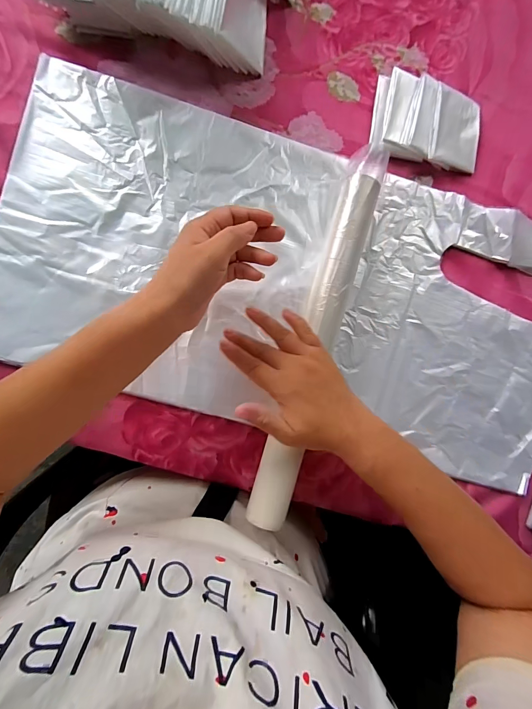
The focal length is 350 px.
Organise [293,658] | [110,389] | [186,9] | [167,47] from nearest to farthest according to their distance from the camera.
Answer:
[293,658]
[110,389]
[186,9]
[167,47]

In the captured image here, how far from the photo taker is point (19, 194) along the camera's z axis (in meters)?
0.347

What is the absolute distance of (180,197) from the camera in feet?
1.192

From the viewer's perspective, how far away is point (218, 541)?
308 mm

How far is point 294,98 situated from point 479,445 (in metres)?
0.437

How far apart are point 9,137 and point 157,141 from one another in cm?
14.7

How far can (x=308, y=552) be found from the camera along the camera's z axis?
39.2cm

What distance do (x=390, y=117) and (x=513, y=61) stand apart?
17.7 centimetres

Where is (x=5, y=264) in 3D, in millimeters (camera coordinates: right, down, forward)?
(-257, -89, 343)

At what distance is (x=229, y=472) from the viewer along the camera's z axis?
37.5 centimetres

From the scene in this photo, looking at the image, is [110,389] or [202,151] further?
[202,151]

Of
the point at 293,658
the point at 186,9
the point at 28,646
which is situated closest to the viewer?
the point at 28,646

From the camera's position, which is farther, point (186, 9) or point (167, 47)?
point (167, 47)

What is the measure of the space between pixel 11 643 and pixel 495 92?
63.6cm

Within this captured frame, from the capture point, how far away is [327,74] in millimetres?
385

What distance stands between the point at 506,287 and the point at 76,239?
0.477m

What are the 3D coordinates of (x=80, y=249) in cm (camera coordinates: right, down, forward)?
(-18.9, -10.8, 35.4)

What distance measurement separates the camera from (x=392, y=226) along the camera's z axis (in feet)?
1.267

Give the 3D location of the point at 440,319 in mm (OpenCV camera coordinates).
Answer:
(195, -39, 389)

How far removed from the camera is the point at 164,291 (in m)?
0.254

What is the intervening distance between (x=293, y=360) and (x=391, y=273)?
17.1 cm

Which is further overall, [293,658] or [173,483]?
[173,483]

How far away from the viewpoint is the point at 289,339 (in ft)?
1.030
